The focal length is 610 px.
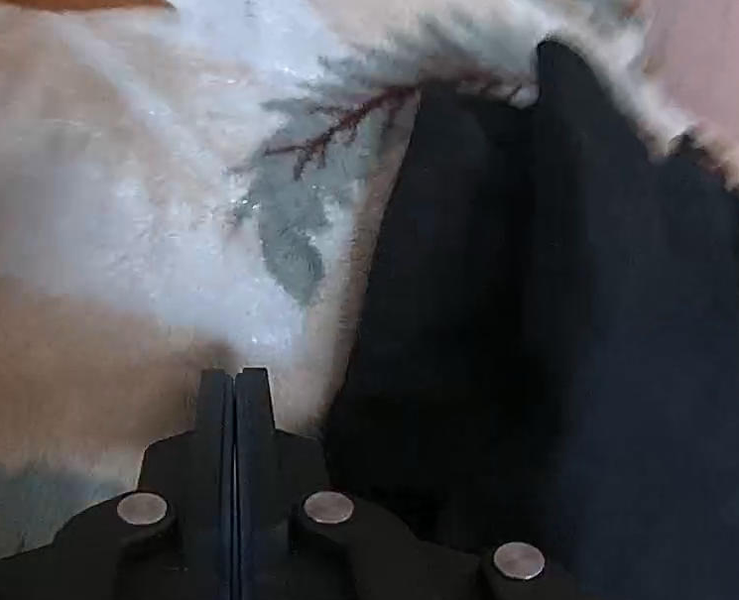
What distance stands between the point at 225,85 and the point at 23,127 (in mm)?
50

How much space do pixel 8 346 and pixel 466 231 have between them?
0.111m

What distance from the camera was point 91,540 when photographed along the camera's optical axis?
0.069m

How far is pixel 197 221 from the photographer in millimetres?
127

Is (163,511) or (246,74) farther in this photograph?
(246,74)

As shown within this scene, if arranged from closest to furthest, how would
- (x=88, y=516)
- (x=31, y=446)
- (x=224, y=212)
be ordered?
(x=88, y=516) → (x=31, y=446) → (x=224, y=212)

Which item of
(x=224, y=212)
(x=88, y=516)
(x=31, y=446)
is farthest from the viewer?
(x=224, y=212)

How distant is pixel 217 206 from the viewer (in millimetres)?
130

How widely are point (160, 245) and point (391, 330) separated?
0.186ft

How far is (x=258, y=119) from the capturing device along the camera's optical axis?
0.141m

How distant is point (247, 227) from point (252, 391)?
4.1cm

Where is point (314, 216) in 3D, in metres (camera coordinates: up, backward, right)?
(0.020, -0.145, -0.013)

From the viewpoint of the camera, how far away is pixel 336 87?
158 mm

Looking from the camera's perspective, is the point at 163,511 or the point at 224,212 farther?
the point at 224,212

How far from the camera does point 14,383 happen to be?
98 mm

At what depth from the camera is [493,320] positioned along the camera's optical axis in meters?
0.150

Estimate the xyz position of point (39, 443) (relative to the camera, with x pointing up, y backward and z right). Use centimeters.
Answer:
(-2.8, -9.8, -5.9)

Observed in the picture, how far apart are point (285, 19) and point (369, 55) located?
28mm

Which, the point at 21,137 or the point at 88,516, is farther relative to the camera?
the point at 21,137

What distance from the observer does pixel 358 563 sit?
0.073 metres

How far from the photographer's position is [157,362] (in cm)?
11.5

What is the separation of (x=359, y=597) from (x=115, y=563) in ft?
0.099

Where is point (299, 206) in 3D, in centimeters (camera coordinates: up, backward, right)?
(2.2, -14.2, -1.6)
